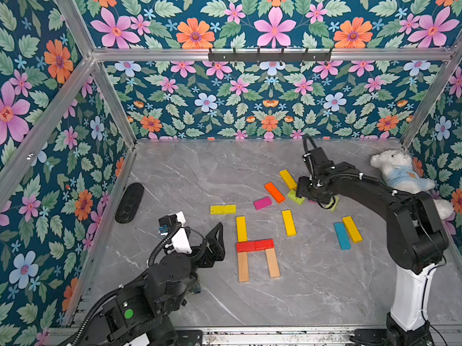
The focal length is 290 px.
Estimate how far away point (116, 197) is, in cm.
109.6
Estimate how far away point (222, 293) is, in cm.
84.6
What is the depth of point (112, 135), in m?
1.140
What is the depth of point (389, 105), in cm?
113.6
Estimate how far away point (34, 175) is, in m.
0.747
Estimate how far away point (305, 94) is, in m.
1.093
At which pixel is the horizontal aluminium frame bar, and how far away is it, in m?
(96, 54), 0.951 m
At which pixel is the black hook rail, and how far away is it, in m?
(282, 56), 0.938 m
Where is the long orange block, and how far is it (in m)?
(269, 186), 1.074 m
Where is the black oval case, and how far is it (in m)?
(130, 200), 1.006 m
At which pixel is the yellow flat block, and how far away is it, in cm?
(231, 209), 101.0 cm
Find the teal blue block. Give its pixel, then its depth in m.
(344, 242), 0.940 m
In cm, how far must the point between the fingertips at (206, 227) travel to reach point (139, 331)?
26.4
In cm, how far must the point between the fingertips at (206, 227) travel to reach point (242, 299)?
27.5
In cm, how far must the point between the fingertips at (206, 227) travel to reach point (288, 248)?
33.1
